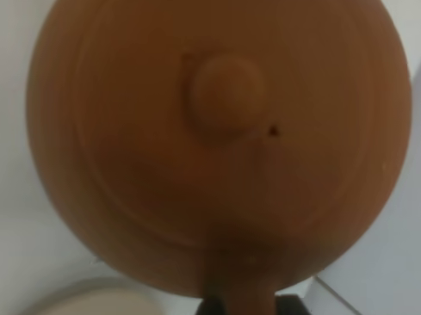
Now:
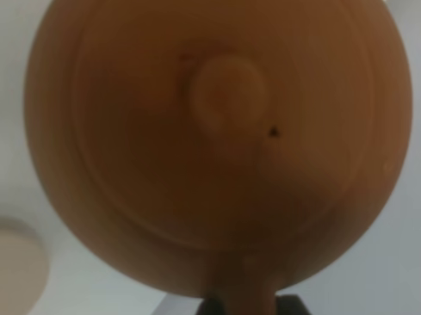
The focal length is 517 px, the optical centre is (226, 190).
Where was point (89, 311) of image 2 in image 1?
out of view
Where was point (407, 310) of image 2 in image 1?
out of view
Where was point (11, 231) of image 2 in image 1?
[125, 289]
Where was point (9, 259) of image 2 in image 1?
out of view
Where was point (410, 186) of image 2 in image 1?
out of view
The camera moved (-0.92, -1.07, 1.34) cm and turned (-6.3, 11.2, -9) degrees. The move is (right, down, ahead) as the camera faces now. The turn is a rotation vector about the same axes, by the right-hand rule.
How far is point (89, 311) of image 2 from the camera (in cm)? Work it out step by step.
Match in image 1: out of view, so can't triangulate
Depth ≈ 36.6 cm
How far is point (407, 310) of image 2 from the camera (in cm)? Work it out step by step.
Match in image 1: out of view, so can't triangulate
Depth ≈ 40.6 cm
